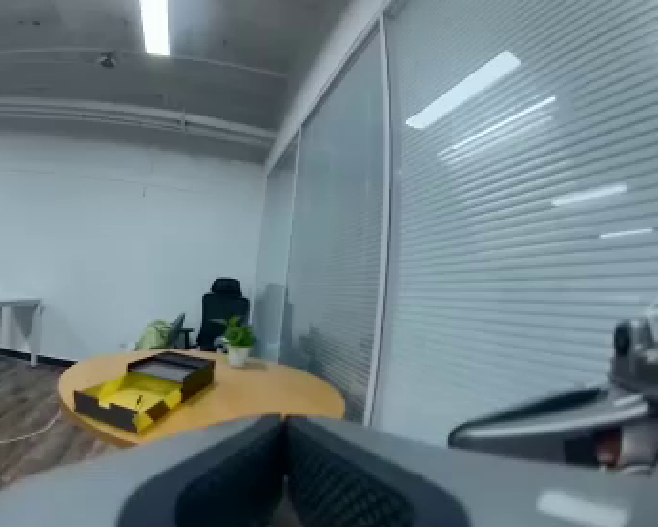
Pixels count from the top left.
Tell me how far into the scene the box at (143,388) sits, measured from the camera. Measure in cm.
71
how far is point (117,413) from the box at (143,388) in real life
Measure in cm.
25
I want to know how far point (117,413) is from the camera. Measure in cm.
48
Which sits further from the lens, point (8,226) or point (338,123)?
point (8,226)
Do you think point (372,424) or point (239,195) is closer to the camera?
point (372,424)
What's the distance to point (107,128) from the camera position? Measure in cm.
258
In this picture, how far from the camera is point (168,306)? Measure in cm.
276
What's the as-the-crow-flies distance from point (338,123) to point (372,424)? Measure in cm.
144
